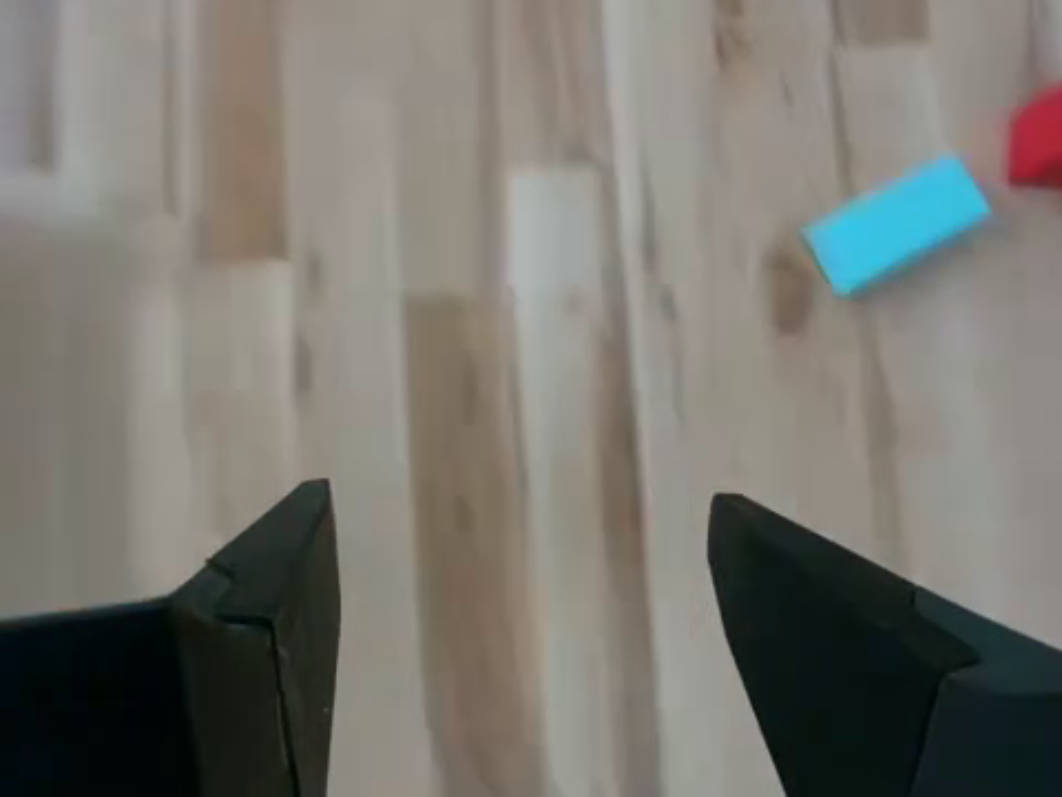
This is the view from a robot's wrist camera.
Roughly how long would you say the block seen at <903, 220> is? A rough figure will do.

about 63 millimeters

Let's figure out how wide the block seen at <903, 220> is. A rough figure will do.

about 30 millimeters

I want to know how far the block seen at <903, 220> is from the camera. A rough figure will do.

about 264 millimeters

